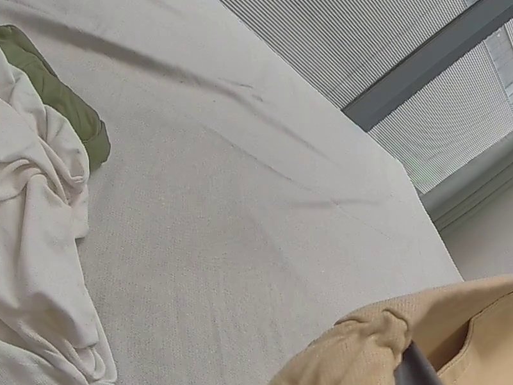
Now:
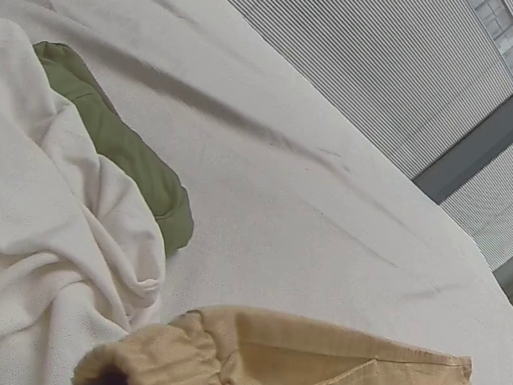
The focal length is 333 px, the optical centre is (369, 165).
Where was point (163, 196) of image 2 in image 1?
[87, 128]
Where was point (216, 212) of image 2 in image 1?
[129, 137]
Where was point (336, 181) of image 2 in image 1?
[244, 110]
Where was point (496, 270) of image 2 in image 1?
[427, 193]
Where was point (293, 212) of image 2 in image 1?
[196, 136]
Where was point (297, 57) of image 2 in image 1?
out of view
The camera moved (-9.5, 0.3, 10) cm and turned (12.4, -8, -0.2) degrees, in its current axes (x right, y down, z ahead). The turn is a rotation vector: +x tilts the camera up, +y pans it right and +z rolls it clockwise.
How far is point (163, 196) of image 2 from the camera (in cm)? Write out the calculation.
Match in image 1: (87, 128)
Lens distortion: too large to triangulate
Depth by eye ≈ 18.0 cm
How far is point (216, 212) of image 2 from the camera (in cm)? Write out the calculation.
Match in image 1: (129, 137)
Lens distortion: too large to triangulate
Depth by eye ≈ 25.4 cm
